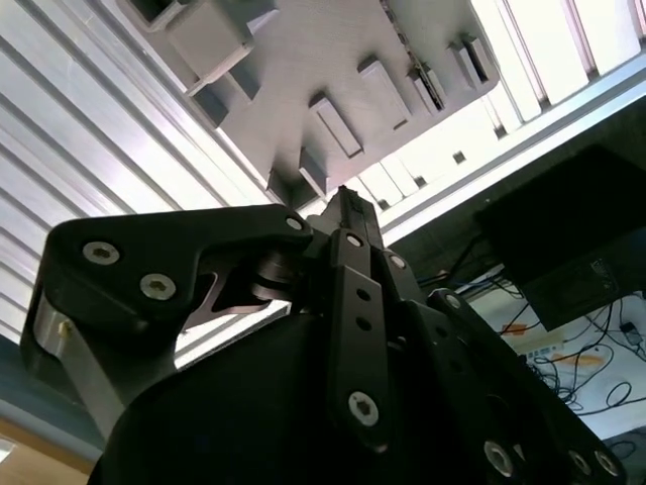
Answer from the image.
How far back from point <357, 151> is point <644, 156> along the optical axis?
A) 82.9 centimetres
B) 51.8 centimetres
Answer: A
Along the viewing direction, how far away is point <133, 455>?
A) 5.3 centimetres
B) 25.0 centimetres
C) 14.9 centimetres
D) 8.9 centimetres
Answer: A
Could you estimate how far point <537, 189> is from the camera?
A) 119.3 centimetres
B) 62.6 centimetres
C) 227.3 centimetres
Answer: A
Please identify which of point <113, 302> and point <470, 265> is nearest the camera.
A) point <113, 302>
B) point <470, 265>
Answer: A
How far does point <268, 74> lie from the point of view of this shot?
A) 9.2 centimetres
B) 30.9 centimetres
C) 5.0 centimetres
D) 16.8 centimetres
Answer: B
